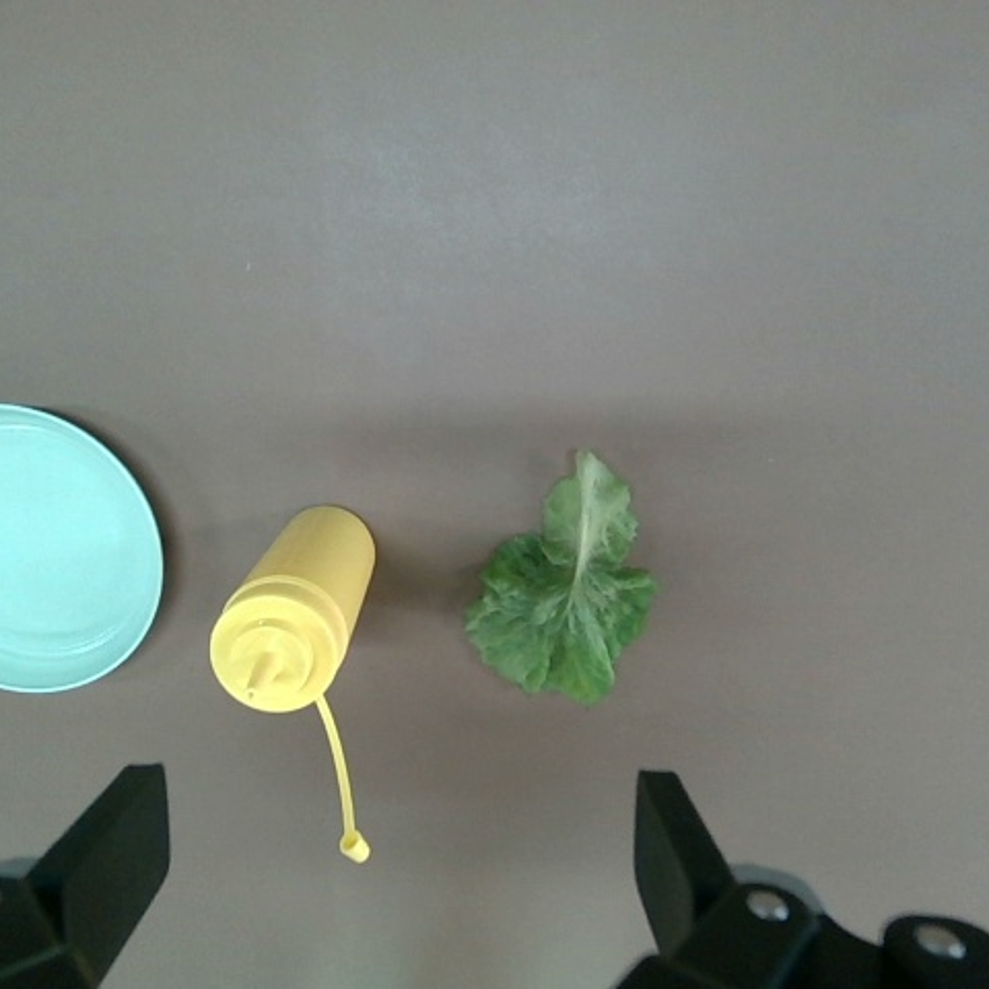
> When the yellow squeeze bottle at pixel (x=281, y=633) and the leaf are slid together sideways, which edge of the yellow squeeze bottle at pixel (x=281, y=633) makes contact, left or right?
right
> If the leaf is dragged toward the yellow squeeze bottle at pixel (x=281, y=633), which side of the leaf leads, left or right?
left
